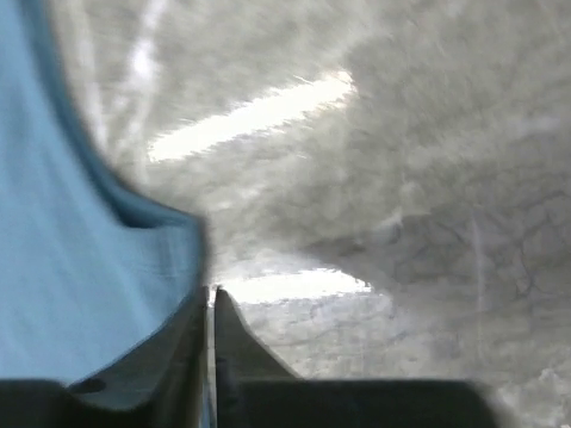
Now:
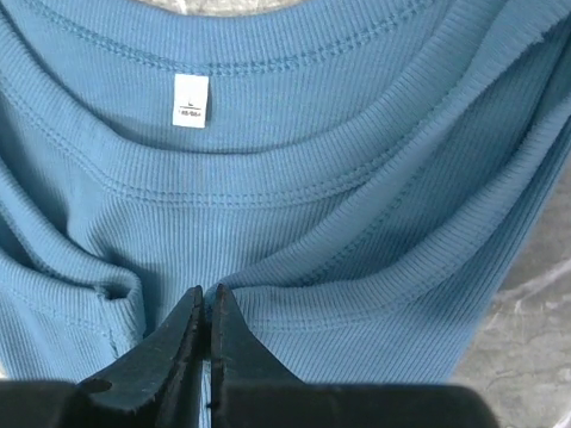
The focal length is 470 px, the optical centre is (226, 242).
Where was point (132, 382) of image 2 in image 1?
on the gripper
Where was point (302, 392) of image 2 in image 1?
on the gripper
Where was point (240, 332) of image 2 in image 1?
on the gripper
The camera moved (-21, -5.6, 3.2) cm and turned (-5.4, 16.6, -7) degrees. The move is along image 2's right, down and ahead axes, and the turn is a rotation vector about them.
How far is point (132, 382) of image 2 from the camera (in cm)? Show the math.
Match in image 1: it moves with the camera, so can't triangulate
Depth by eye ≈ 7.7 cm
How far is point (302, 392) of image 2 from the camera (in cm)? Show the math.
Match in image 1: it moves with the camera, so can't triangulate
Depth by eye ≈ 3.3 cm
